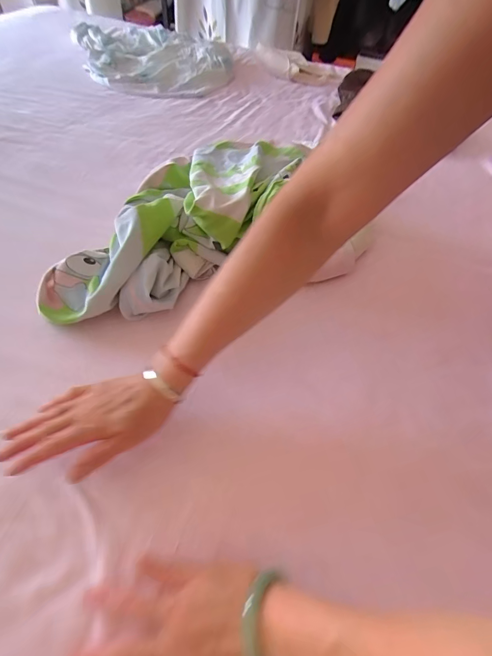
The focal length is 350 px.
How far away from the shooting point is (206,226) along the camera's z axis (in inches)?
19.42

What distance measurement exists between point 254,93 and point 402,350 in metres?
0.88

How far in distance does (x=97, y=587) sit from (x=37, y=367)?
0.26 metres

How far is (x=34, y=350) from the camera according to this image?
45.6cm

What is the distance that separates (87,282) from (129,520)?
31.5cm

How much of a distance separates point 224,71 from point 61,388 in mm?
1026

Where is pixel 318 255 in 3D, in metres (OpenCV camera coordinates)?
(0.066, -0.066, 0.317)

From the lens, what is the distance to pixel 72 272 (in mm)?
486

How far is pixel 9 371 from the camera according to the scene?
0.44m

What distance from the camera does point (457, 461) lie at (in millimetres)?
422

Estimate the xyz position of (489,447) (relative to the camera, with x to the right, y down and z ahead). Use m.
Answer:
(0.290, 0.142, 0.417)

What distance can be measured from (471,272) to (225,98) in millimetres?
784

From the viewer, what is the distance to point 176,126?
0.85 meters

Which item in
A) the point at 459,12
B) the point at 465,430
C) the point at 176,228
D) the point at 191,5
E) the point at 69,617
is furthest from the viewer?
the point at 191,5

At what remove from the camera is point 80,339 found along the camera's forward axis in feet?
1.52

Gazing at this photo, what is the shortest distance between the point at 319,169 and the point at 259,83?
0.97 m

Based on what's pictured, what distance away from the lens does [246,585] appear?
283 mm

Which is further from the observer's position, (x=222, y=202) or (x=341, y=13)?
(x=341, y=13)

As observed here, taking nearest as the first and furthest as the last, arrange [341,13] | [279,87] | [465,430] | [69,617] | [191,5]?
[69,617] → [465,430] → [279,87] → [341,13] → [191,5]

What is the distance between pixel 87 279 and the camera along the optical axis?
49.5 centimetres

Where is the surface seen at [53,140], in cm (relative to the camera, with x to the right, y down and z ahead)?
(-41.4, -40.4, 75.3)

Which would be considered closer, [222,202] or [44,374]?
[44,374]
